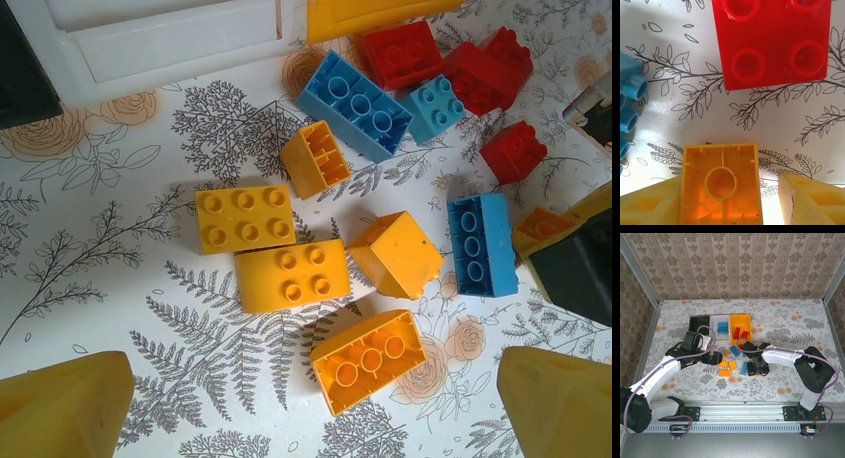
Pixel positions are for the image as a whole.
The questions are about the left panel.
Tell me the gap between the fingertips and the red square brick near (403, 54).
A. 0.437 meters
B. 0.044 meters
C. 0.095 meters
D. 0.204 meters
D. 0.204 meters
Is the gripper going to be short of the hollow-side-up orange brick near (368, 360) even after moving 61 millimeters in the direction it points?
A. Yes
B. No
A. Yes
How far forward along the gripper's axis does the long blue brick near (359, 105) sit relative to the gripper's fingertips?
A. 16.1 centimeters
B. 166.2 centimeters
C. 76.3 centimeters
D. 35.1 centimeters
A. 16.1 centimeters
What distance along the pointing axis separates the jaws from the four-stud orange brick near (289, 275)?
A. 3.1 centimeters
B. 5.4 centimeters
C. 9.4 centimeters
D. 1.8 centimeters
C. 9.4 centimeters
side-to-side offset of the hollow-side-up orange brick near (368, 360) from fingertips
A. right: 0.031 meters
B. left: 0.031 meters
A. right: 0.031 meters
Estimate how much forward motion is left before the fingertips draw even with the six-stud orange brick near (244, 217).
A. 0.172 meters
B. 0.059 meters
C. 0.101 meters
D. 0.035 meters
C. 0.101 meters
